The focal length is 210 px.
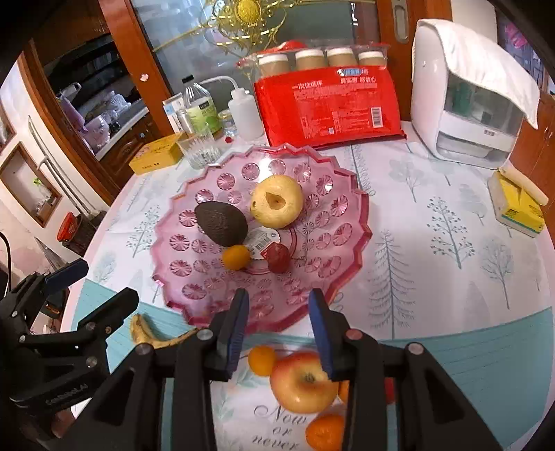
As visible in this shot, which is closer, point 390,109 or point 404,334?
point 404,334

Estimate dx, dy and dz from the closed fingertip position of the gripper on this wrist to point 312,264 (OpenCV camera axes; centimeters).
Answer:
(3.8, -0.7, 11.1)

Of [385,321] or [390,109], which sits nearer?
[385,321]

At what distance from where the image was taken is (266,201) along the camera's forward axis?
0.263 meters

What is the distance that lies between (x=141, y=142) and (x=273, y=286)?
159.1 centimetres

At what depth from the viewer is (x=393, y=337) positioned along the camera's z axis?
0.194 metres

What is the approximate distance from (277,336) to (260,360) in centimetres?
4.2

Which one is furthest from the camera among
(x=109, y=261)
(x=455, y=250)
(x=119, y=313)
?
(x=109, y=261)

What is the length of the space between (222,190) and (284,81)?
22.2cm

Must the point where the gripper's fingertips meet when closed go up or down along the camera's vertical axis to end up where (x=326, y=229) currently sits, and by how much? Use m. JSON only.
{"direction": "up", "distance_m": 0.048}

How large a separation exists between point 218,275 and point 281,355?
0.126 metres

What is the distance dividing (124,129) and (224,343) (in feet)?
5.299

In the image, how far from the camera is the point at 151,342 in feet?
0.707

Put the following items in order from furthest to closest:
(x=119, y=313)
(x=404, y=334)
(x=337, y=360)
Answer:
(x=404, y=334) → (x=119, y=313) → (x=337, y=360)

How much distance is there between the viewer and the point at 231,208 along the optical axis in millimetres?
274

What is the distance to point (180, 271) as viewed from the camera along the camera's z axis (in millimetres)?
243

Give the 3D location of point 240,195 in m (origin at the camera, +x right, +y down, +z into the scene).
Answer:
(-0.061, -0.070, 0.329)

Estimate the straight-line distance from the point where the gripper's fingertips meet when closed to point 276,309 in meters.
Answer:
0.069

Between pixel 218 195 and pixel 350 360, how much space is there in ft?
1.007

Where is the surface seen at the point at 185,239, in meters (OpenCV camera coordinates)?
(-0.132, 0.001, 0.280)

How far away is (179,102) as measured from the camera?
480mm

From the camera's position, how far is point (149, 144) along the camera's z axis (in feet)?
1.726

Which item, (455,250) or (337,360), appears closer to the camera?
(337,360)

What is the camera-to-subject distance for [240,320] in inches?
3.65

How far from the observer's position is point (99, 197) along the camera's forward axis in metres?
0.980

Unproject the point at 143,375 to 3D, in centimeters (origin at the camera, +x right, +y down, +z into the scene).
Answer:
(-4.5, 4.5, 4.9)

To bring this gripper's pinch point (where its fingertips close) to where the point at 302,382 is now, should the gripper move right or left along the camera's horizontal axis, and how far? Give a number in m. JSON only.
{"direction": "right", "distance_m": 0.019}
